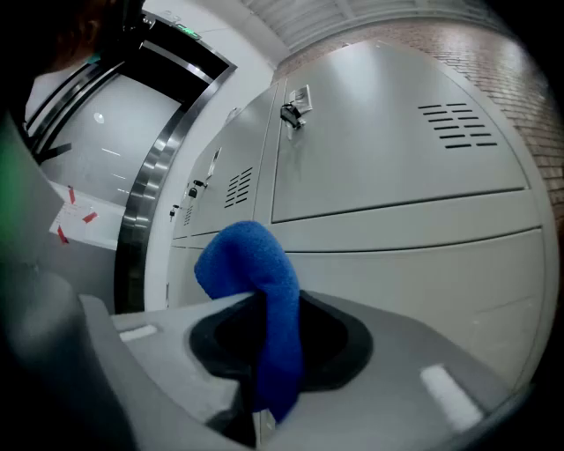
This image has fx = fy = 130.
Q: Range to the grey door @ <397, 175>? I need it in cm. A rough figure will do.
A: 8 centimeters.
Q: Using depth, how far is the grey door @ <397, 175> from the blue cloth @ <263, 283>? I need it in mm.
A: It's about 134 millimeters.
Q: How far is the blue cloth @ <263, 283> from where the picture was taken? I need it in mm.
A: I'd say 94 millimeters.
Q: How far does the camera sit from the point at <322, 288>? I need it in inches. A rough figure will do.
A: Depth: 4 inches.
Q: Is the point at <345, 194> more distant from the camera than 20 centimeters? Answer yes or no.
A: no
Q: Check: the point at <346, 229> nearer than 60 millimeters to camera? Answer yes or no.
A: no
